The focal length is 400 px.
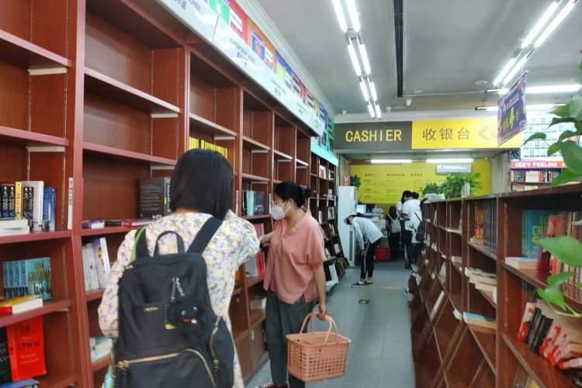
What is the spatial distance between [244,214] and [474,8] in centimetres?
348

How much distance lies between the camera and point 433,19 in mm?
4816

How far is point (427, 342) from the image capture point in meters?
3.61

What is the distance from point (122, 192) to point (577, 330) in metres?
2.37

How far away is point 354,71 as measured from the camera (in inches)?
265

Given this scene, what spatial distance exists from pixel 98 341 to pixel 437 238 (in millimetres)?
4019

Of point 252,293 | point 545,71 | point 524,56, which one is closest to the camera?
point 252,293

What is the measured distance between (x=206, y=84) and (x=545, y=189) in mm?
2868

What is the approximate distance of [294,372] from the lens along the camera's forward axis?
2.49 m

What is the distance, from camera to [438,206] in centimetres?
497

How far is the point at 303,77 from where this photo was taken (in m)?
6.65

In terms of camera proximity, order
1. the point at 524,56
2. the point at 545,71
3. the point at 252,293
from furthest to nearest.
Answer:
1. the point at 545,71
2. the point at 524,56
3. the point at 252,293

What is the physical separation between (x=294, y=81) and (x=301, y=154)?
3.57 feet

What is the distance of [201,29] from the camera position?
2502 mm

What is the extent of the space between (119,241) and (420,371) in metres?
2.73

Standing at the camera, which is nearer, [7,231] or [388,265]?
[7,231]

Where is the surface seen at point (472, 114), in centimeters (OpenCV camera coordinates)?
(375, -164, 834)

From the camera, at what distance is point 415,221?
8.66 m

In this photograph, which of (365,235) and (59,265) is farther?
(365,235)

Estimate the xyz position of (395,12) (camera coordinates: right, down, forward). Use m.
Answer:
(1.18, -2.04, 4.56)

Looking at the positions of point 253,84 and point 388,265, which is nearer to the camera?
point 253,84

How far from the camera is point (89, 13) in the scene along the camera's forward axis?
2.23 m

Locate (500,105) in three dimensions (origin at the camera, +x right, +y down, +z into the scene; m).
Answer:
(3.03, -1.28, 5.87)
